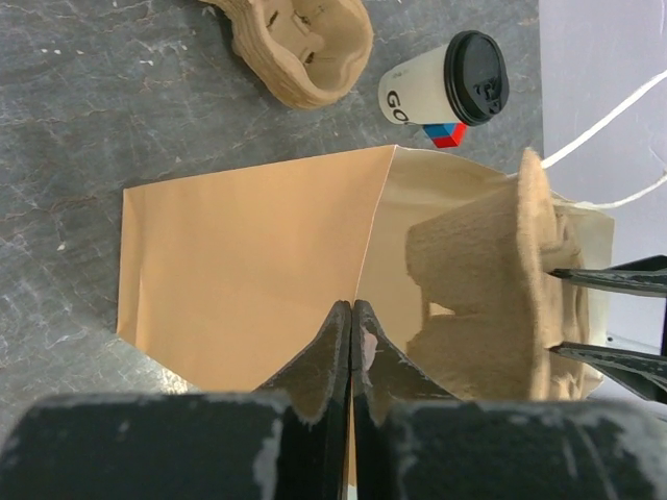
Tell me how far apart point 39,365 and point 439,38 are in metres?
0.54

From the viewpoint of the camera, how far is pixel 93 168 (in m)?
0.33

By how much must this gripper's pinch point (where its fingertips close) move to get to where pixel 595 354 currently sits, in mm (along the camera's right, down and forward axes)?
(109, 27, 42)

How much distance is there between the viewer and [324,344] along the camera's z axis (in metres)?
0.10

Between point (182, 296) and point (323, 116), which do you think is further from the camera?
point (323, 116)

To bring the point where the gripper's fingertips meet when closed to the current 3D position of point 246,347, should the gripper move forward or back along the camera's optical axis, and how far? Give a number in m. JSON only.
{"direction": "forward", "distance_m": 0.069}

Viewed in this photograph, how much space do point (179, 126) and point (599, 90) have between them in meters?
0.67

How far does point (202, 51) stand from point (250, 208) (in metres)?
0.22

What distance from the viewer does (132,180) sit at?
1.149ft

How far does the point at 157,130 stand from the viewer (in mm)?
358

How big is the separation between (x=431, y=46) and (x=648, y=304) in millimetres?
562

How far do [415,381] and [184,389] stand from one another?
0.35m

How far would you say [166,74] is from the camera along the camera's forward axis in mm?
359

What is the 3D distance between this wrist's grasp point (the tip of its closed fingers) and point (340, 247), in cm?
2.9

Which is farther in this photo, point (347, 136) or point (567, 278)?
point (347, 136)

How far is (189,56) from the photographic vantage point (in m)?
0.37

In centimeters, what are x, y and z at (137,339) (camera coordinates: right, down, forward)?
(-14.1, 6.4, 33.1)

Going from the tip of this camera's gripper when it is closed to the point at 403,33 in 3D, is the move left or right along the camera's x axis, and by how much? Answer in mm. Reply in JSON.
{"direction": "right", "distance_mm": 77}

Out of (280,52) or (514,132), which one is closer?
(280,52)

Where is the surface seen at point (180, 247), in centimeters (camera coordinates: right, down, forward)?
(-9.3, -0.2, 28.2)

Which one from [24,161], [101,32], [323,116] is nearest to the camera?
[24,161]

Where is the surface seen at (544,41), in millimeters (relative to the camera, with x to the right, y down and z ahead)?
(365, -361, 755)

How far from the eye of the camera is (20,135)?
304 mm

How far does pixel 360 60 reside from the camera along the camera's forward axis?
0.38 meters

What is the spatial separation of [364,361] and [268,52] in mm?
299

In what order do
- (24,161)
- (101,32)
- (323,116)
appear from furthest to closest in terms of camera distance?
(323,116) > (101,32) > (24,161)

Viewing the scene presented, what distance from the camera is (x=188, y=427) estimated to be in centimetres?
3.3
